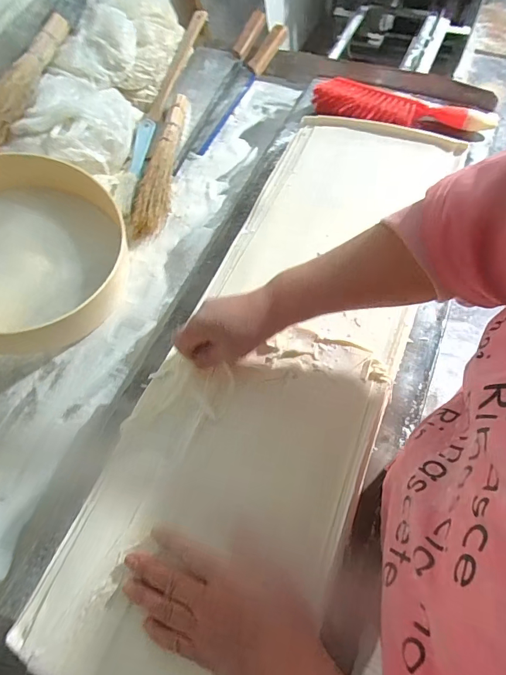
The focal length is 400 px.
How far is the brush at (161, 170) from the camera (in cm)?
71.6
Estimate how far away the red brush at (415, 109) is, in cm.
71.6
